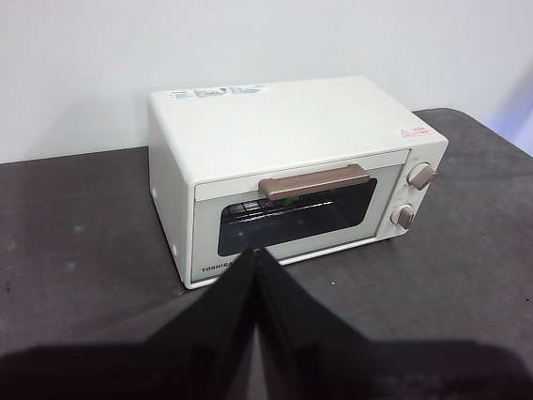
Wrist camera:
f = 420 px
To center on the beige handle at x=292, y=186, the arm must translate right.
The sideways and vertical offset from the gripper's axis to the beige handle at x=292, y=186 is 40 millimetres right and 106 millimetres down.
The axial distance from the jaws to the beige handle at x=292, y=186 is 333 millimetres.
